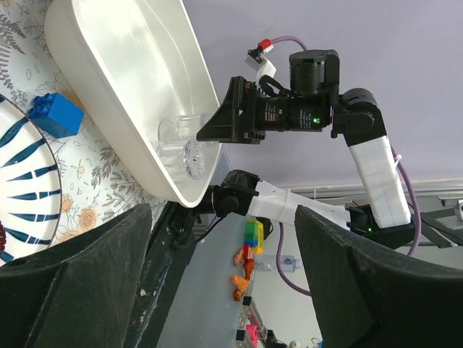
* **the white tub at (x=127, y=54) left-right relation to gripper:** left
* **the plate at (x=31, y=191) offset from the jaw tips along pointing direction (m):** 0.091
* **distance, fingertips to the blue block at (x=55, y=115) (m):** 0.248
* **the plate at (x=31, y=191) horizontal side vs hand:** left
* **fingertips to the white tub at (x=127, y=54) along approach axis (m):** 0.366
